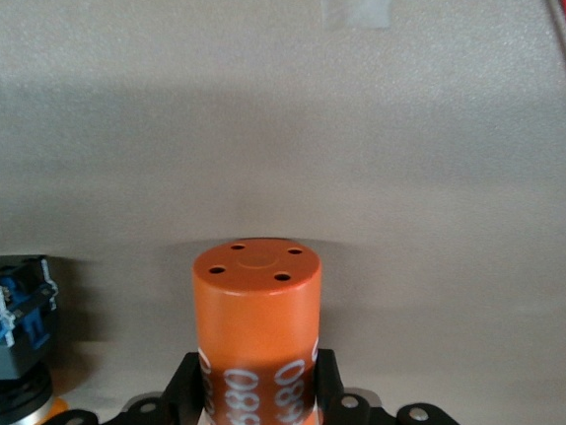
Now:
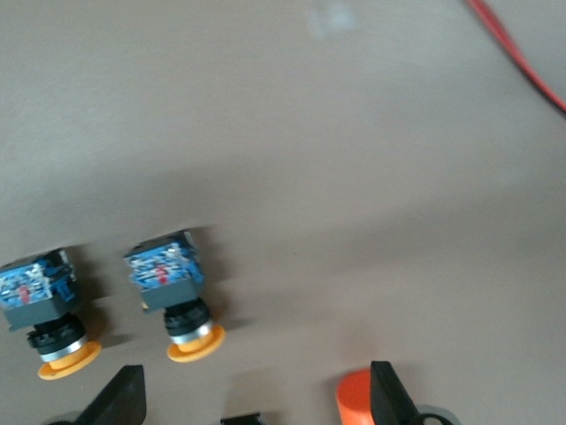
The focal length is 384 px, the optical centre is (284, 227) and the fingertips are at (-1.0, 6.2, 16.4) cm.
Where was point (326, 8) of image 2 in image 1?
out of view
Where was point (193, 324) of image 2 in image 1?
[11, 414]
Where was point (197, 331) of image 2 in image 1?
[17, 424]
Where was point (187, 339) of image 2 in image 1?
out of view
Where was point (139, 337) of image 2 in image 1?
out of view
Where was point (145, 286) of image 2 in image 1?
out of view
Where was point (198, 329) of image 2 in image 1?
[20, 421]
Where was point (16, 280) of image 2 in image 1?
out of view
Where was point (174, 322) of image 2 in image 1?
out of view
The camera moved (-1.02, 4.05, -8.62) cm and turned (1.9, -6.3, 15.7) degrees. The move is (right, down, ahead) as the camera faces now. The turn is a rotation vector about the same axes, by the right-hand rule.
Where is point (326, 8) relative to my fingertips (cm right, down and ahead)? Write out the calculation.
Same point in image 1: out of view, so can't triangulate
Estimated depth ≈ 21.2 cm
Right of the camera = (x − centre x) × depth / focal length = (326 − 284) × 21.2 / 384 = 2.3 cm
Down from the camera = (y − centre y) × depth / focal length = (8 − 227) × 21.2 / 384 = -12.1 cm
From the fingertips = (right, down, depth) − fingertips = (2.3, -12.1, 21.2) − (-1.0, 6.2, 16.4) = (3.3, -18.3, 4.8) cm
Between the fingers? no
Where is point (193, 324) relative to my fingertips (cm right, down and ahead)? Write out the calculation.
Same point in image 1: (11, 414)
Lens distortion: small
Corrected for the turn = (11, 414) rotated by (-1.9, 6.3, -15.7) degrees = (123, 477)
Disparity in y = 477 − 324 = 153 px
Pixels from centre = 477 − 227 = 250 px
Depth = (focal length × move down − pixels from centre × move ahead) / disparity = (384 × 4.05 − 250 × (-8.62)) / 153 = (1555.2 − (-2155)) / 153 = 3710.2 / 153 = 24.2 cm
Right of the camera = (x − centre x) × depth / focal length = (193 − 284) × 24.2 / 384 = -5.7 cm
Down from the camera = (y − centre y) × depth / focal length = (324 − 227) × 24.2 / 384 = 6.1 cm
From the fingertips = (right, down, depth) − fingertips = (-5.7, 6.1, 24.2) − (-1.0, 6.2, 16.4) = (-4.7, -0.1, 7.8) cm
Between the fingers? no
